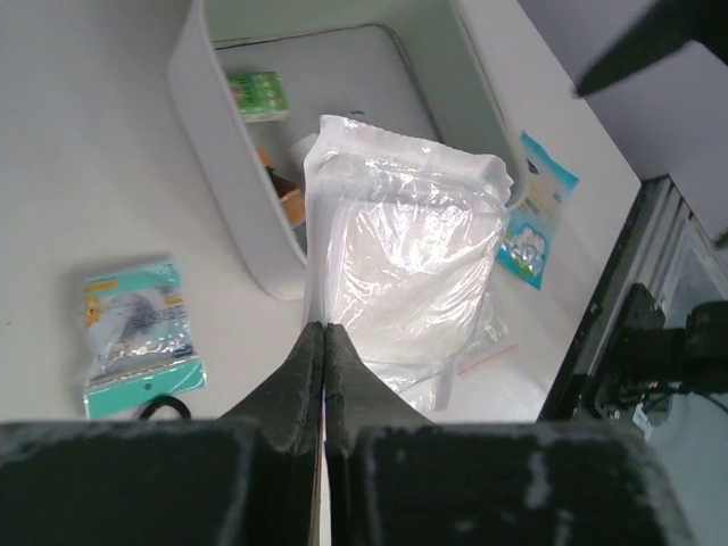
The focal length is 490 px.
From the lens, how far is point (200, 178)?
36.4 centimetres

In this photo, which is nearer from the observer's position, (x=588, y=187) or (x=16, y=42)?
(x=16, y=42)

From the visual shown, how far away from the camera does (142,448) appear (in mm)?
32

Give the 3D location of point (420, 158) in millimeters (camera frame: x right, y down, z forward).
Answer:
(17, -36, 156)

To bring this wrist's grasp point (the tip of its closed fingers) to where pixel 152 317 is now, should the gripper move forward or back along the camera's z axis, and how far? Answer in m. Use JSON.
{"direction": "forward", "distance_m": 0.164}

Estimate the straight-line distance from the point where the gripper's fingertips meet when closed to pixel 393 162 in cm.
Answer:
5.6

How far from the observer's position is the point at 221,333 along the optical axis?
352mm

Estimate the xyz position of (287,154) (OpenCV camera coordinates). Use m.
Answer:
(-0.063, -0.097, 0.399)

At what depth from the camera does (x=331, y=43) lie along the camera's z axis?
44.7 centimetres

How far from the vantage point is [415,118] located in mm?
488

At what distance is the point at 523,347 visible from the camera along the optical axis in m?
0.524

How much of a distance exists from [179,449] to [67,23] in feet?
1.324

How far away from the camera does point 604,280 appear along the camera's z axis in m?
0.631

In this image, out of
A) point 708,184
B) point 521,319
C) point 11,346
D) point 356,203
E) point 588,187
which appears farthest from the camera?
point 708,184

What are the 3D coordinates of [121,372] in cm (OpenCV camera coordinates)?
(-15.4, 6.3, 30.0)

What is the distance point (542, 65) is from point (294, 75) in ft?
1.220

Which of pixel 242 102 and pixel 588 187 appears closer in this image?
pixel 242 102

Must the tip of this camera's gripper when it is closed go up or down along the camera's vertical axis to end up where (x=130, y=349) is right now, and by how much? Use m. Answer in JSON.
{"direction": "down", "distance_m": 0.030}

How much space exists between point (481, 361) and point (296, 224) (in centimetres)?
24.6

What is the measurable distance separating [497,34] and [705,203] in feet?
1.402

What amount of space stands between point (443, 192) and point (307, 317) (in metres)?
0.059

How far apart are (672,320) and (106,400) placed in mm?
703

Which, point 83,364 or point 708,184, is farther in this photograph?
point 708,184

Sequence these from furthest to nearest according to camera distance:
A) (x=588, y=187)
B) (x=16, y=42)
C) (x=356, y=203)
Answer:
1. (x=588, y=187)
2. (x=16, y=42)
3. (x=356, y=203)

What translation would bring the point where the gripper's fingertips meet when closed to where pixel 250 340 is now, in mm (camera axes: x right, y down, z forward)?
(-73, 32, 214)

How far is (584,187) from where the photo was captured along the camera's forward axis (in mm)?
637

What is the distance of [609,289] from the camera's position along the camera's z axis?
631mm
